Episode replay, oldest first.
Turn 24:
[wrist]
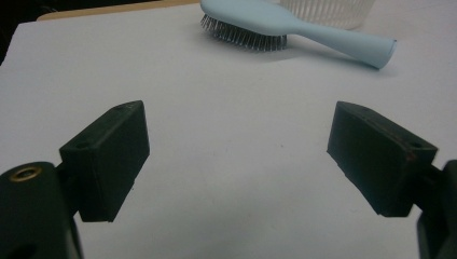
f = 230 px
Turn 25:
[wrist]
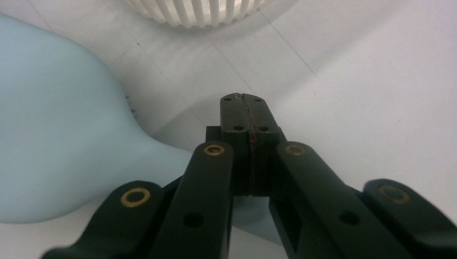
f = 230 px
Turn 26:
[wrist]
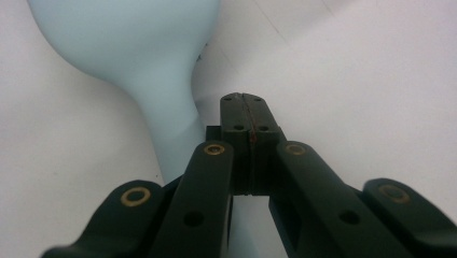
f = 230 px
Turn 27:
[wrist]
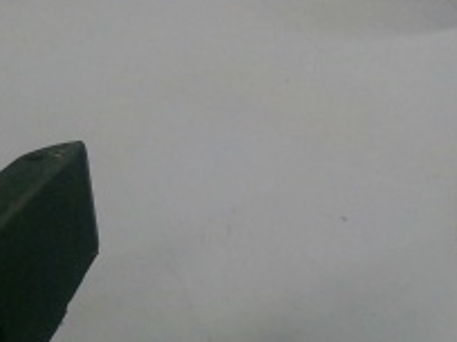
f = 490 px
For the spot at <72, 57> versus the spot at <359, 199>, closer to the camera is the spot at <359, 199>.
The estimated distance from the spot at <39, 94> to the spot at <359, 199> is 5.5 inches.
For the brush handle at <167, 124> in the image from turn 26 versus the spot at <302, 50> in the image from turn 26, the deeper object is the spot at <302, 50> in the image from turn 26.
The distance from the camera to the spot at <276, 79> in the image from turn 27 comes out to 9.2 inches.
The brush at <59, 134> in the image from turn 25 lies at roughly 3.2 inches from the camera.
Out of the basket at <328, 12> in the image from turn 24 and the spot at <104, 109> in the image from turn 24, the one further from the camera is the basket at <328, 12> in the image from turn 24.
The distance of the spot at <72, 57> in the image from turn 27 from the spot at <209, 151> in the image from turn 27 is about 3.6 inches.
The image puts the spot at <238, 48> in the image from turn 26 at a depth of 4.7 inches.
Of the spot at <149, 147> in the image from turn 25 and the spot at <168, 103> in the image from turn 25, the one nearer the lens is the spot at <149, 147> in the image from turn 25.
